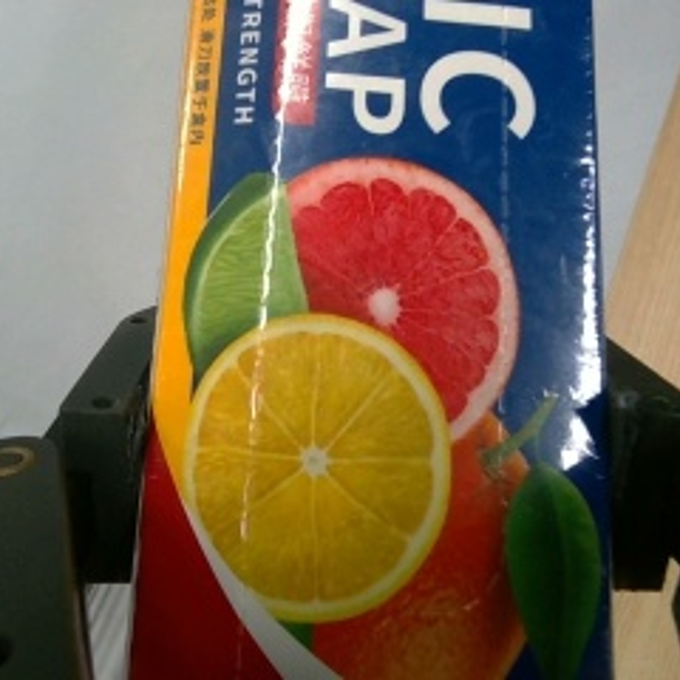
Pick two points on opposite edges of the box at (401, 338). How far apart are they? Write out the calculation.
Actual size ≈ 5.4 cm
Edge pixels: (160, 338), (599, 338)
Size in pixels = 599 - 160 = 439 px
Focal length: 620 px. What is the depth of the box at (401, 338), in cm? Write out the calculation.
Distance = focal length · actual size / size in pixels = 620 · 5.4 / 439 = 7.6 cm
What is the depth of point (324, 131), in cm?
8.0
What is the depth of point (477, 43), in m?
0.082
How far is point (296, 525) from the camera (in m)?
0.070
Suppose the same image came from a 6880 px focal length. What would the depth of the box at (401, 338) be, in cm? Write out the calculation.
Distance = focal length · actual size / size in pixels = 6880 · 5.4 / 439 = 84.6 cm
